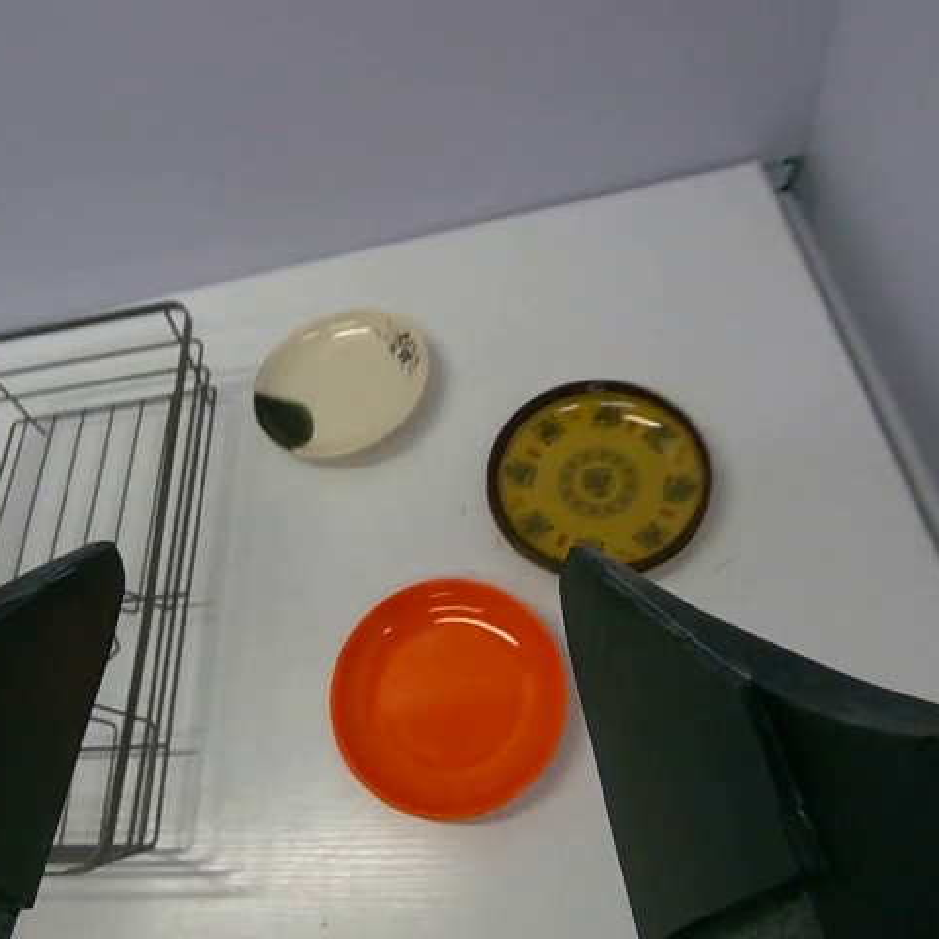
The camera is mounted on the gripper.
The true width of the bright orange round plate at x=448, y=699 is 14.9 centimeters.
The Euclidean distance from the rack at x=73, y=441 to the brown-yellow plate at x=599, y=464 measures 46.4 centimeters.
In this photo, of the rack at x=73, y=441 and the bright orange round plate at x=448, y=699, the one closer to the camera is the bright orange round plate.
The brown-yellow plate at x=599, y=464 has a depth from the camera of 54.6 centimeters.
